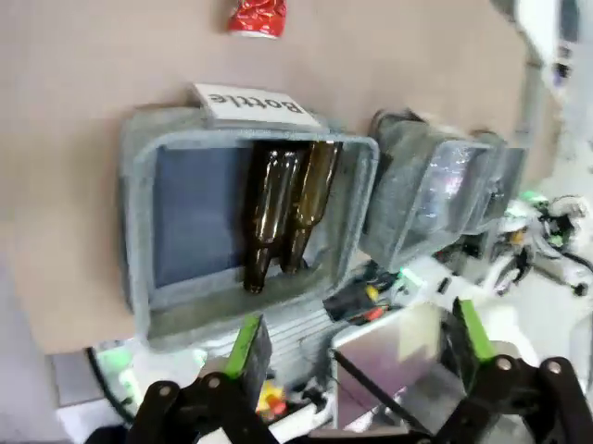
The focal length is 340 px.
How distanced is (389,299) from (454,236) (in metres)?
0.44

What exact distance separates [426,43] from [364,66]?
162 millimetres

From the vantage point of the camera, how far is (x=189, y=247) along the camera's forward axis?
36.6 cm

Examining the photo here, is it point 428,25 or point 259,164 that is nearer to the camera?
point 259,164

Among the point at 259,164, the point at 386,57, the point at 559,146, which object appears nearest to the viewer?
the point at 259,164

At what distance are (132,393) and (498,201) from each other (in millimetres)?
1060

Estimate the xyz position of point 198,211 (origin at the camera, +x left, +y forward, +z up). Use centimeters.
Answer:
(10.6, 35.3, 1.7)

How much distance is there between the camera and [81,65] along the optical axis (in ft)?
0.72

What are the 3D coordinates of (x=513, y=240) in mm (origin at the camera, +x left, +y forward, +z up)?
(-1623, 2146, -104)

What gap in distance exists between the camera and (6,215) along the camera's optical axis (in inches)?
8.84

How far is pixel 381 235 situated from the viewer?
0.48 m

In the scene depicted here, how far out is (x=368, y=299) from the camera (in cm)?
79.1

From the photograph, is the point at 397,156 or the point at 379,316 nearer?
the point at 397,156

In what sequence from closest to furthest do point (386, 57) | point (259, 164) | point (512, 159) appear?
1. point (259, 164)
2. point (386, 57)
3. point (512, 159)

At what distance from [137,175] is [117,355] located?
44.8cm

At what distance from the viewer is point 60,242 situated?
271 millimetres

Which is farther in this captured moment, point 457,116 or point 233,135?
point 457,116

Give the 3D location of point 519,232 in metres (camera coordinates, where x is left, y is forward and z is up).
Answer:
(-1.720, 2.199, -0.044)

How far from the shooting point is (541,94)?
4.274 ft

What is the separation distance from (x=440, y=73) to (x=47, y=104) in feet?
1.95

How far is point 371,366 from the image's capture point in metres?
1.04

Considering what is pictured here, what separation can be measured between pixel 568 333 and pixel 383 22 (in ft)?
11.48

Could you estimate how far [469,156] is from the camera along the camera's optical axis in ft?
1.98
